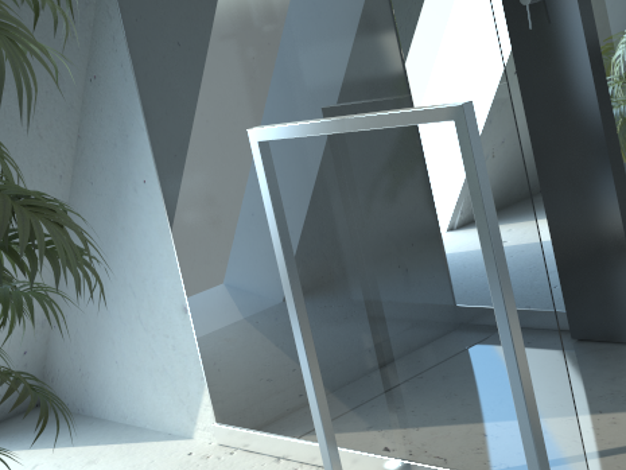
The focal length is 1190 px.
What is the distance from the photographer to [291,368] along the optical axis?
296 cm

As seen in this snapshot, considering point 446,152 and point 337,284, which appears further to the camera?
point 337,284

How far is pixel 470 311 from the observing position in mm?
2455

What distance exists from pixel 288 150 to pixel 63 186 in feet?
3.35

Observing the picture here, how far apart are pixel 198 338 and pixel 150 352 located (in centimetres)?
27

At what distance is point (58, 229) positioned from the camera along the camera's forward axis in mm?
1506

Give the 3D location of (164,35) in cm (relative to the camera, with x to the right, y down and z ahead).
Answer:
(-37, -50, 296)

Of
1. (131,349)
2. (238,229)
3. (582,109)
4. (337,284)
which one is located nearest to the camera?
(337,284)

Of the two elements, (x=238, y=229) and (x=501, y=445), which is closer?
(x=501, y=445)

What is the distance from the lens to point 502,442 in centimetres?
249

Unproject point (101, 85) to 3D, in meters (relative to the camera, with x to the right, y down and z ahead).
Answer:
(-0.58, -0.41, 3.23)

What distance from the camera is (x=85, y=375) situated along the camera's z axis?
3759 millimetres

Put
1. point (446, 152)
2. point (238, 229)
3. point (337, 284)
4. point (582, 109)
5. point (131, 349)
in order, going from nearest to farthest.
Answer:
point (446, 152)
point (337, 284)
point (238, 229)
point (582, 109)
point (131, 349)

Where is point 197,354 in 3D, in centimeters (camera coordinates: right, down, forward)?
(-31, 32, 325)

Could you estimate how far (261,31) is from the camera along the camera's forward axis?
2.68 m

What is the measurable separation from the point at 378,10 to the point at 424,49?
0.14 metres

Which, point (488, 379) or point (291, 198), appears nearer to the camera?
point (488, 379)

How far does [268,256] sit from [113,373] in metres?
0.95

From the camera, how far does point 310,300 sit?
283 cm

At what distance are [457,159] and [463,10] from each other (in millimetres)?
302

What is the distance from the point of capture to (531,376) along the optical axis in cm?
238

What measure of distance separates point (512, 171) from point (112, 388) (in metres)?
1.80

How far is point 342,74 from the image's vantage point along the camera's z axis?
253 cm
